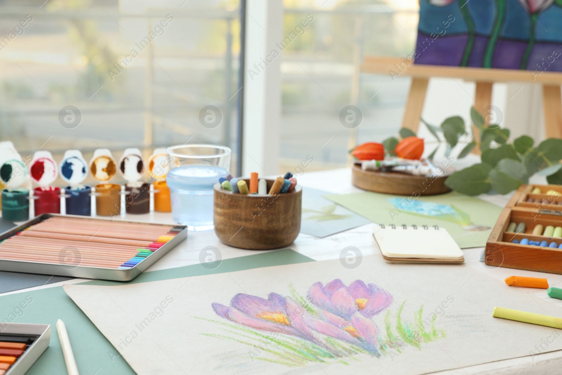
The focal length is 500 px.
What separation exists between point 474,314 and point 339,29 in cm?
489

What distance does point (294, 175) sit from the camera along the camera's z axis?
45.8 inches

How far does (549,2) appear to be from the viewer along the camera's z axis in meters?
1.69

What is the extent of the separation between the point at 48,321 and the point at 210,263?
25cm

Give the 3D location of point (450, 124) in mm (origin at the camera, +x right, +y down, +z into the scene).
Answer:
(448, -165, 1320)

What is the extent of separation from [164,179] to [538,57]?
139 cm

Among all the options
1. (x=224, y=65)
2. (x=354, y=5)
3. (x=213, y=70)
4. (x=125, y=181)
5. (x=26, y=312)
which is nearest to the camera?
(x=26, y=312)

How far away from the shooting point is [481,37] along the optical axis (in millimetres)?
1750

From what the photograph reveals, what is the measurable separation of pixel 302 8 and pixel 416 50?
2.08 meters

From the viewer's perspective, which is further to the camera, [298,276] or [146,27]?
[146,27]

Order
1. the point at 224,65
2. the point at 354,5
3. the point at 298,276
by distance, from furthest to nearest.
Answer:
the point at 354,5 > the point at 224,65 > the point at 298,276

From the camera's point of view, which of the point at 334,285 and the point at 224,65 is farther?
the point at 224,65

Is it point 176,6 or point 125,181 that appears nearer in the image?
point 125,181

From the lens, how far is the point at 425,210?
3.46ft

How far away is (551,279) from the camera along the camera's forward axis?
28.8 inches

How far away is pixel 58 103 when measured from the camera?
3107 millimetres

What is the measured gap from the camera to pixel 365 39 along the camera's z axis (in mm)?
4547

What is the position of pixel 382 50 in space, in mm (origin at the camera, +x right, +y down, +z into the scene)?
(1061, -1431, 5242)

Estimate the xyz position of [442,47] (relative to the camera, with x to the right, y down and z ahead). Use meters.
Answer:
(0.57, -0.49, 1.76)

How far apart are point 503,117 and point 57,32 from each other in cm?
257

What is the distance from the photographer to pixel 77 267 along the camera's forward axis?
681 millimetres

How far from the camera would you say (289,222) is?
81 cm

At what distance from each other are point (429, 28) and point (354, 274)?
1.29 meters
